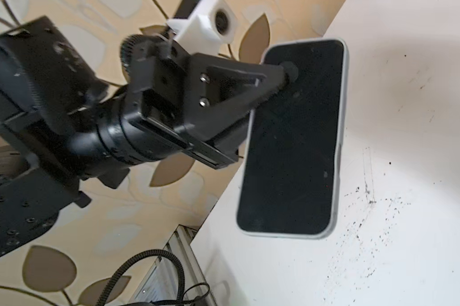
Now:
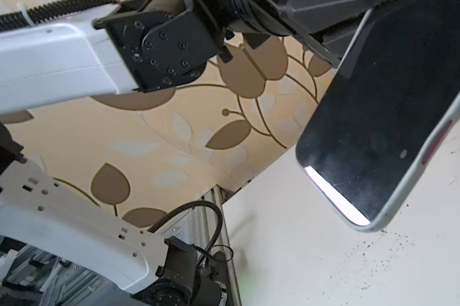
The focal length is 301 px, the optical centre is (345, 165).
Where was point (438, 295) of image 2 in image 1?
[456, 249]
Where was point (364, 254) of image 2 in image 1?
[358, 236]
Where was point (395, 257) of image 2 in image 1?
[394, 225]
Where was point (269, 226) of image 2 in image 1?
[245, 247]
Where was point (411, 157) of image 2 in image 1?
moved
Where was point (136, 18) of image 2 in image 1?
moved
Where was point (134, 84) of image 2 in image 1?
moved
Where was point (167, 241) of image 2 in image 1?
out of view
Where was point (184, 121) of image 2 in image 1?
hidden
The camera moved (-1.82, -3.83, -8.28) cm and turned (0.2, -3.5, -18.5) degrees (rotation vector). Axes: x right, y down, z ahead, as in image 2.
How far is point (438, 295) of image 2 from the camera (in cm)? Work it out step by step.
Same point in image 1: (456, 249)
Lens distortion: small, but non-square pixels can throw off triangulation
Depth by eye ≈ 37.9 cm
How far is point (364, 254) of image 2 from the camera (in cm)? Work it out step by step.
Same point in image 1: (358, 236)
Lens distortion: small, but non-square pixels can throw off triangulation
Depth by eye ≈ 46.1 cm
